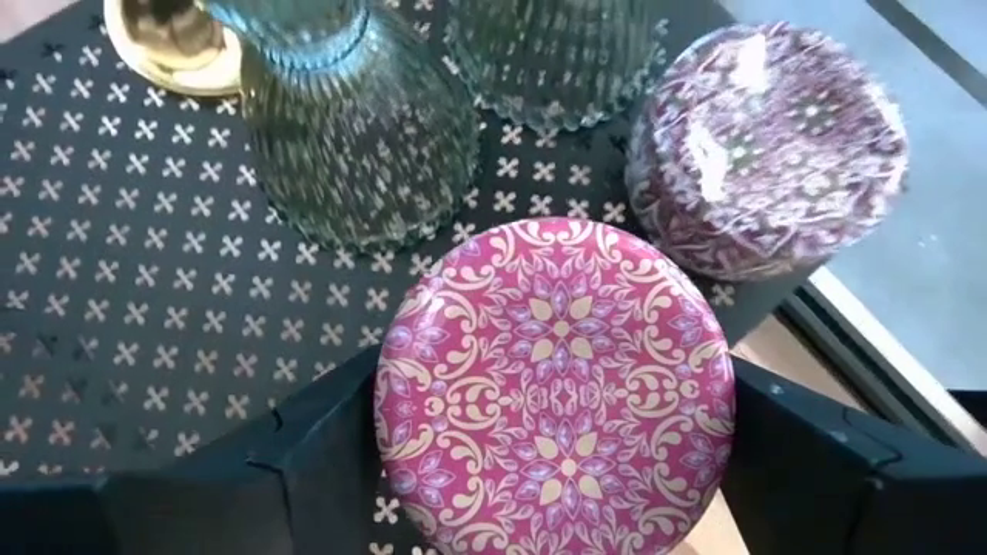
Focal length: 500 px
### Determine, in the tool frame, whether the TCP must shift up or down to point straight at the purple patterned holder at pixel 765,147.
up

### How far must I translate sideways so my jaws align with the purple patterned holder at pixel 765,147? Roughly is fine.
right: 0.05 metres

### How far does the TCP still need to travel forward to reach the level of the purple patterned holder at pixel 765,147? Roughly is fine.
0.02 metres

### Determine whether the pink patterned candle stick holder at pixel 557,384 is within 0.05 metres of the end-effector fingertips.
yes

